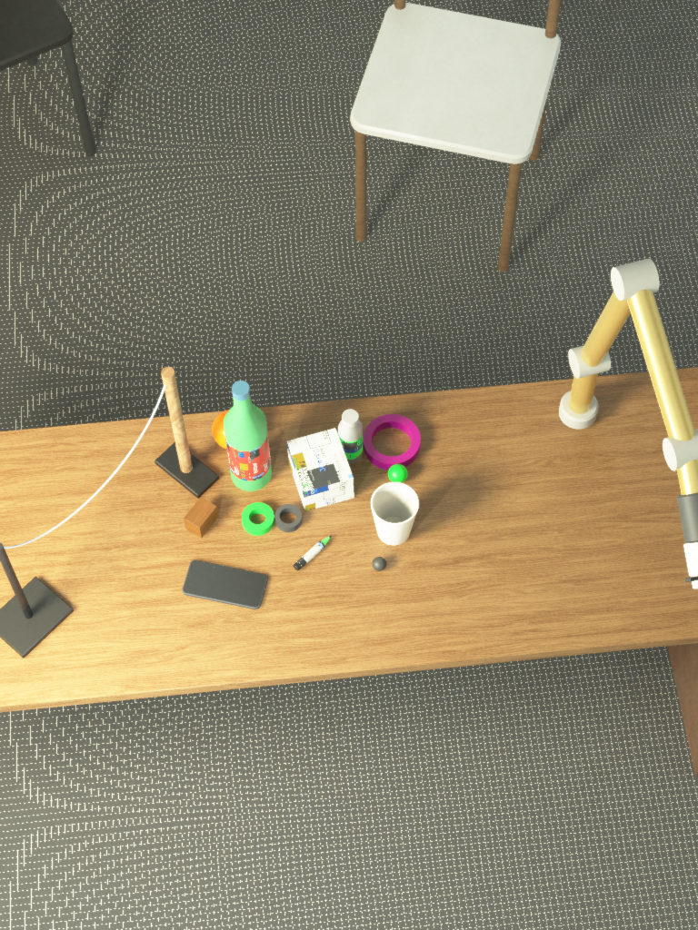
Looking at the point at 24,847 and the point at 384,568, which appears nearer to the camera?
the point at 384,568

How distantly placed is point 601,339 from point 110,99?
2193mm

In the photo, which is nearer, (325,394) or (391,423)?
(391,423)

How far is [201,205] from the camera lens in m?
4.329

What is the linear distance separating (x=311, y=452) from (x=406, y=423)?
207 millimetres

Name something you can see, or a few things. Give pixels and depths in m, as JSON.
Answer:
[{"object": "cup", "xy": [394, 511], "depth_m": 2.976}]

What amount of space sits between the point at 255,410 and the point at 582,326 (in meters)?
1.512

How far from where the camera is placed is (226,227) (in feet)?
14.086

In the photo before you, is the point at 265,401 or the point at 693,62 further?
the point at 693,62

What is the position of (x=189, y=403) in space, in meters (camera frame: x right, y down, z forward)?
(-0.394, -0.151, 4.030)

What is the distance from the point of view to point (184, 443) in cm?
293.5

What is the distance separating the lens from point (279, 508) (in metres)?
2.982

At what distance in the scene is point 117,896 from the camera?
344.0cm

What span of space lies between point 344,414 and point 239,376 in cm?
116.2

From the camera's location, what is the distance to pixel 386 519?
117.54 inches

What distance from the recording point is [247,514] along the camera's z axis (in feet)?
9.765

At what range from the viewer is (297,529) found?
2.981 metres

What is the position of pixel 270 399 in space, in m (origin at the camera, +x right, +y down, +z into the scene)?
(-0.194, -0.163, 4.035)
